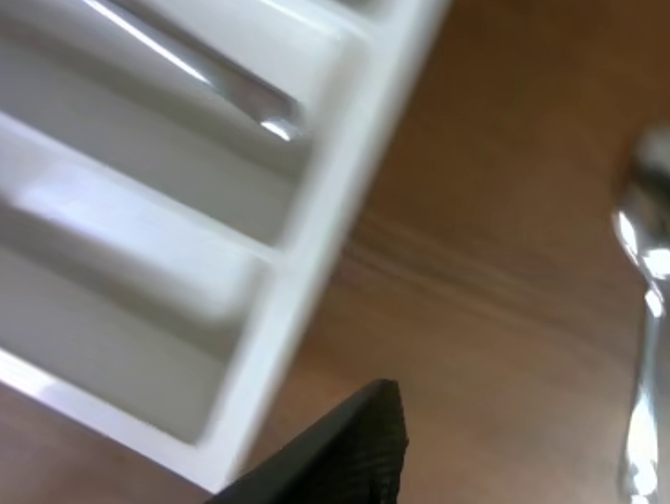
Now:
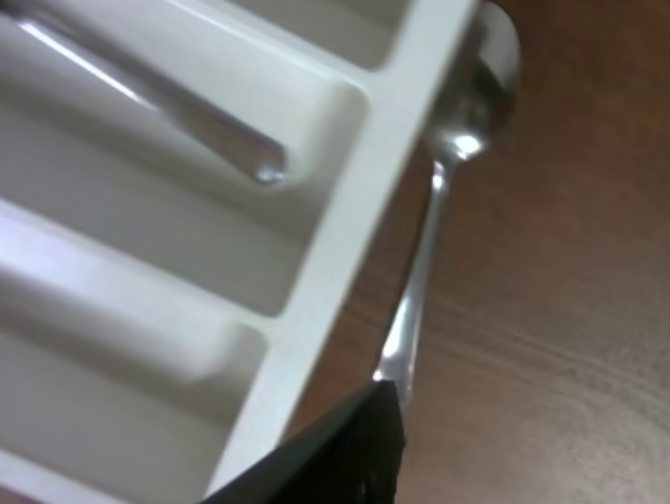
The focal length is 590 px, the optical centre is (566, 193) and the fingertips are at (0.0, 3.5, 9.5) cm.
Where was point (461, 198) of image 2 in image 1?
[453, 146]
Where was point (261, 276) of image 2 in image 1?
[270, 214]
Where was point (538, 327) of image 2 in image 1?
[526, 273]
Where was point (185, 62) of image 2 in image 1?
[210, 23]
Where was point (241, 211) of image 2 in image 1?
[253, 157]
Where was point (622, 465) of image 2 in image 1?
[613, 418]
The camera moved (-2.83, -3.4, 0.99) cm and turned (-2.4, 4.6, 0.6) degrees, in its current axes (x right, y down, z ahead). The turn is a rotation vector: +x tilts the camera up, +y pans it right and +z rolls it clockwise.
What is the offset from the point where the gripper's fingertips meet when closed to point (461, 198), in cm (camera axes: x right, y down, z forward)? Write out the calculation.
In image 1: (453, 146)
Lens distortion: small
Corrected for the turn = (453, 146) rotated by (2.4, -4.6, -0.6) degrees = (402, 121)
Disparity in y = 121 − 198 = -77 px
Pixels from centre = 121 − 193 = -72 px
Depth = (focal length × move down − pixels from centre × move ahead) ÷ disparity = (590 × (-3.4) − (-72) × 0.99) ÷ (-77) = (-2006 − (-71.28)) ÷ (-77) = -1934.72 ÷ (-77) = 25.1 cm
Right of the camera = (x − centre x) × depth ÷ focal length = (461 − 566) × 25.1 ÷ 590 = -4.5 cm
Down from the camera = (y − centre y) × depth ÷ focal length = (198 − 193) × 25.1 ÷ 590 = 0.2 cm
Offset = (right, down, depth) − fingertips = (-4.5, 0.2, 25.1) − (0.0, 3.5, 9.5) = (-4.5, -3.3, 15.6) cm
Between the fingers? no
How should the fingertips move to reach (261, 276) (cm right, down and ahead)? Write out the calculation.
In image 1: (270, 214)
Lens distortion: small
Corrected for the turn = (270, 214) rotated by (2.4, -4.6, -0.6) degrees = (208, 193)
Disparity in y = 193 − 276 = -83 px
Pixels from centre = 193 − 193 = 0 px
Depth = (focal length × move down − pixels from centre × move ahead) ÷ disparity = (590 × (-3.4) − 0 × 0.99) ÷ (-83) = (-2006 − 0) ÷ (-83) = -2006 ÷ (-83) = 24.2 cm
Right of the camera = (x − centre x) × depth ÷ focal length = (261 − 566) × 24.2 ÷ 590 = -12.5 cm
Down from the camera = (y − centre y) × depth ÷ focal length = (276 − 193) × 24.2 ÷ 590 = 3.4 cm
Offset = (right, down, depth) − fingertips = (-12.5, 3.4, 24.2) − (0.0, 3.5, 9.5) = (-12.5, -0.1, 14.7) cm
Between the fingers? no
